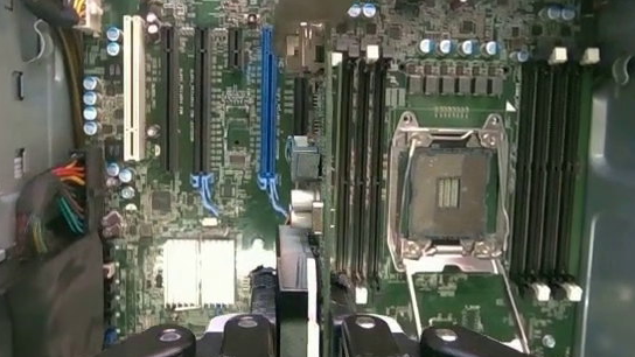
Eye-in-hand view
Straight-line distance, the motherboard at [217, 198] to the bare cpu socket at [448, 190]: 0.147 m.
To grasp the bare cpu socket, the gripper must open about 0.051 m.
